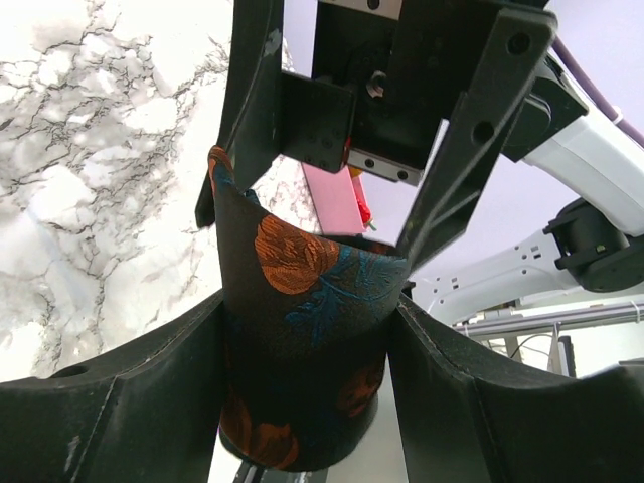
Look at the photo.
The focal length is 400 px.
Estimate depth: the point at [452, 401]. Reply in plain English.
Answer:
The point at [452, 401] is at a depth of 6.9 cm.
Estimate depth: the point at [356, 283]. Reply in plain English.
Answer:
The point at [356, 283] is at a depth of 10.1 cm.
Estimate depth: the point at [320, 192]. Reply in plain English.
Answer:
The point at [320, 192] is at a depth of 64.3 cm.
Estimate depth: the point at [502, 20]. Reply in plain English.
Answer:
The point at [502, 20] is at a depth of 14.2 cm.
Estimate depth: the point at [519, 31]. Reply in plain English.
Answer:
The point at [519, 31] is at a depth of 14.1 cm.
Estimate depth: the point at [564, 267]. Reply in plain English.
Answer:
The point at [564, 267] is at a depth of 42.1 cm.
